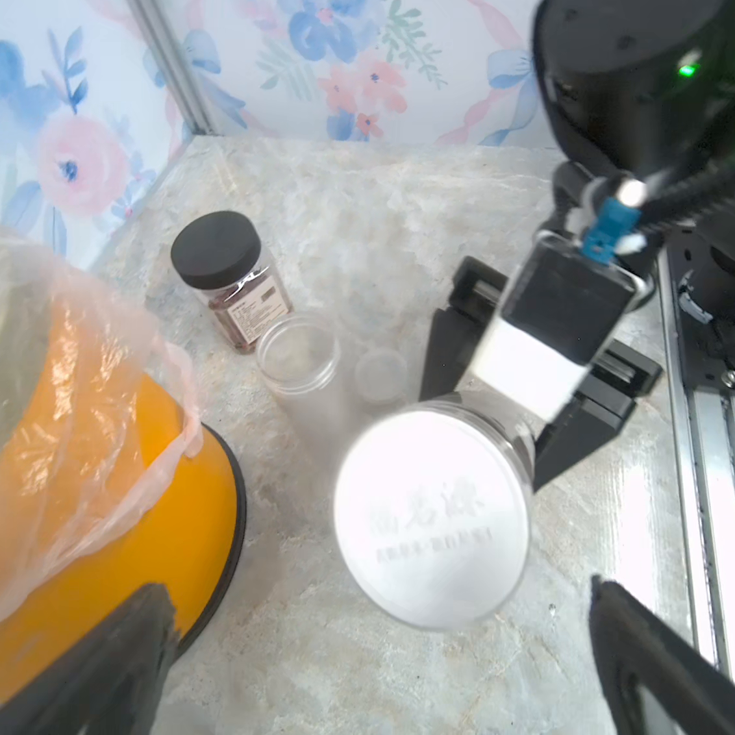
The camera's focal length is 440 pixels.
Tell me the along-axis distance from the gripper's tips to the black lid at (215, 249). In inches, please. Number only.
13.9
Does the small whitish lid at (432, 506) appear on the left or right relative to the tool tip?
right
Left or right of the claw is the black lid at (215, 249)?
left
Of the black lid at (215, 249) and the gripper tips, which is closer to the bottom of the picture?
the gripper tips
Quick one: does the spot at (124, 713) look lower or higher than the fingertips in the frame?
lower
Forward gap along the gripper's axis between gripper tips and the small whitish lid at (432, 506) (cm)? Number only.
3.7
